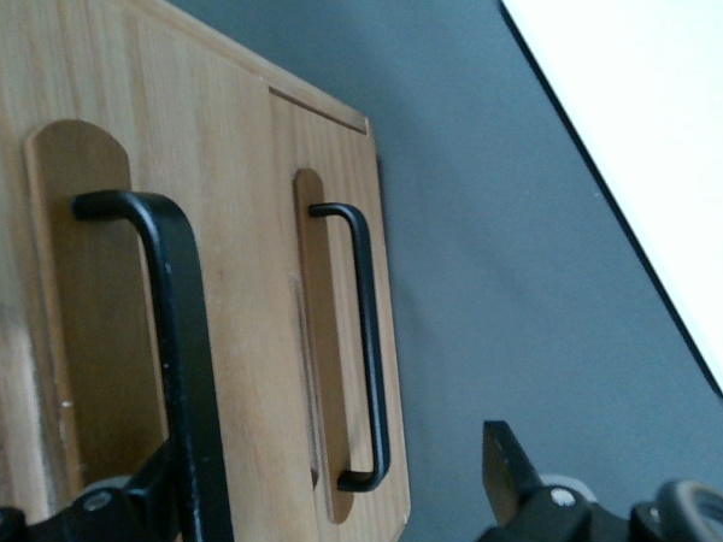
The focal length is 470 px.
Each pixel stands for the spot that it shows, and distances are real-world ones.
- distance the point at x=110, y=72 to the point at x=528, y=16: 28.9 centimetres.
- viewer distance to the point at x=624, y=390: 32.9 centimetres.
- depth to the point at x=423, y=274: 38.2 centimetres.
